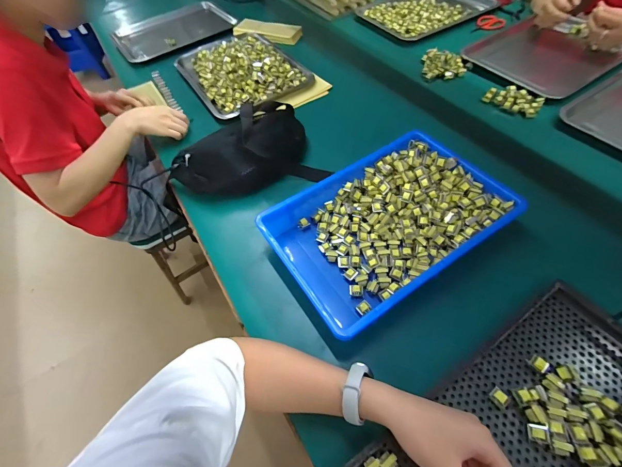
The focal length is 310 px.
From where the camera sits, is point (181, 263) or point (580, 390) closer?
point (580, 390)

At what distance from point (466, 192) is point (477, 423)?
1.127ft

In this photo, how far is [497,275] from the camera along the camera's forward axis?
454mm

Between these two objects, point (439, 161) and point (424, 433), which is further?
point (439, 161)

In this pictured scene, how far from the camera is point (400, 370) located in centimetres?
41.3

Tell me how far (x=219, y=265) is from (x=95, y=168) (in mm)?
360

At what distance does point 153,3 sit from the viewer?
1377mm

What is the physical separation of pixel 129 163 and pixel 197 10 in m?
0.695

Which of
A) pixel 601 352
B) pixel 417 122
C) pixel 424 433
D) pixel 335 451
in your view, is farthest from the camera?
pixel 417 122

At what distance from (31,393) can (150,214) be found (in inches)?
36.15

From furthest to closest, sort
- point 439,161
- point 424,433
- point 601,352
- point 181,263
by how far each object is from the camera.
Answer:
1. point 181,263
2. point 439,161
3. point 601,352
4. point 424,433

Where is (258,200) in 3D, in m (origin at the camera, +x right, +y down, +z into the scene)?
(-0.103, -0.065, 0.600)

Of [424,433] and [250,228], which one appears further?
[250,228]

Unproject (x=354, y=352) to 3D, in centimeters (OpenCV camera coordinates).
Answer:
(6.1, 16.6, 42.8)

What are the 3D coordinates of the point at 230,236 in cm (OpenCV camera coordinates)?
(-14.8, 0.5, 56.4)

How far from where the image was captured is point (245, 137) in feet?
1.935

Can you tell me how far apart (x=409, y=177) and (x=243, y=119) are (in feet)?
1.098

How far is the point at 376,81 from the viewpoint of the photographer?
83.1 cm

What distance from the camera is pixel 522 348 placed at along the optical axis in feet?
1.341

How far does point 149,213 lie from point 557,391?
96.3cm

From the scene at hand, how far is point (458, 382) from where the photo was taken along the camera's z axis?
39.3 centimetres

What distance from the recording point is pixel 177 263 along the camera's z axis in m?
1.407

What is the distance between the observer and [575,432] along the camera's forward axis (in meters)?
0.344
